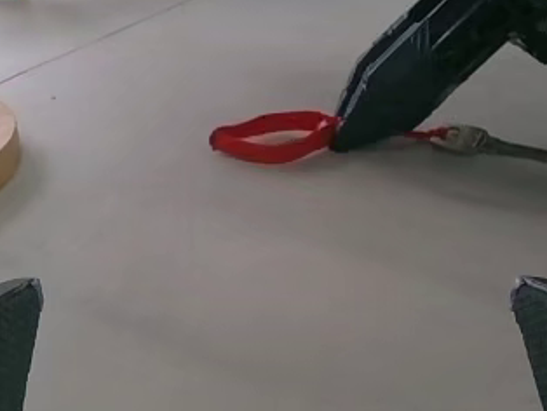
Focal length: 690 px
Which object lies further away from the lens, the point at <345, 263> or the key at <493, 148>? The key at <493, 148>.
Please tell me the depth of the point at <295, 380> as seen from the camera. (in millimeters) 155 mm.
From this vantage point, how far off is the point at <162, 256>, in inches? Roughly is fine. 8 in.
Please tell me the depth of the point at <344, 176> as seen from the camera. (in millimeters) 246 mm.
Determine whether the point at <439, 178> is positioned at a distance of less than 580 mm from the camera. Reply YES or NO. YES.
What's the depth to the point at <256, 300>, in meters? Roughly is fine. 0.18 m.
